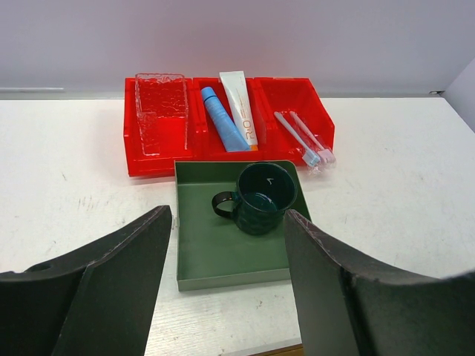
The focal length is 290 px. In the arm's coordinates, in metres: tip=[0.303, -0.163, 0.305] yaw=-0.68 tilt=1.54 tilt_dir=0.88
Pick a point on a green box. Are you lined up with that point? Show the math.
Green box: at (218, 256)
Going straight down, the gripper lands at: (195, 328)
Offset right in the image: about 0.025 m
Offset up in the image: about 0.098 m
Image right, in the arm's axes = (cos(yaw), sin(yaw)) = (cos(-0.68), sin(-0.68)) = (0.778, -0.629)
Image up, in the arm's axes = (-sin(yaw), cos(yaw)) = (0.629, 0.778)
Move = offset right * image right + offset up * image up = 0.025 * (0.778, -0.629) + 0.098 * (0.629, 0.778) = (0.081, 0.061) m
New position = tip + move = (0.303, -0.163) + (0.081, 0.061) = (0.384, -0.102) m
Length of the move = sqrt(0.081^2 + 0.061^2) = 0.101 m
Lined up (within 0.02 m)? 0.101 >= 0.02, so no
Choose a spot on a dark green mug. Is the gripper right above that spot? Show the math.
Dark green mug: at (266, 189)
Going straight down, the gripper lands at: (195, 328)
Offset right in the image: about 0.094 m
Offset up in the image: about 0.205 m
Image right, in the arm's axes = (cos(yaw), sin(yaw)) = (cos(-0.68), sin(-0.68)) = (0.778, -0.629)
Image up, in the arm's axes = (-sin(yaw), cos(yaw)) = (0.629, 0.778)
Move = offset right * image right + offset up * image up = 0.094 * (0.778, -0.629) + 0.205 * (0.629, 0.778) = (0.202, 0.100) m
New position = tip + move = (0.303, -0.163) + (0.202, 0.100) = (0.505, -0.063) m
Length of the move = sqrt(0.202^2 + 0.100^2) = 0.225 m
Lined up (within 0.02 m)? 0.225 >= 0.02, so no
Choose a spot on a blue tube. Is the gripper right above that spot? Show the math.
Blue tube: at (234, 142)
Going straight down, the gripper lands at: (195, 328)
Offset right in the image: about 0.040 m
Offset up in the image: about 0.297 m
Image right, in the arm's axes = (cos(yaw), sin(yaw)) = (cos(-0.68), sin(-0.68)) = (0.778, -0.629)
Image up, in the arm's axes = (-sin(yaw), cos(yaw)) = (0.629, 0.778)
Move = offset right * image right + offset up * image up = 0.040 * (0.778, -0.629) + 0.297 * (0.629, 0.778) = (0.218, 0.206) m
New position = tip + move = (0.303, -0.163) + (0.218, 0.206) = (0.521, 0.043) m
Length of the move = sqrt(0.218^2 + 0.206^2) = 0.300 m
Lined up (within 0.02 m)? 0.300 >= 0.02, so no
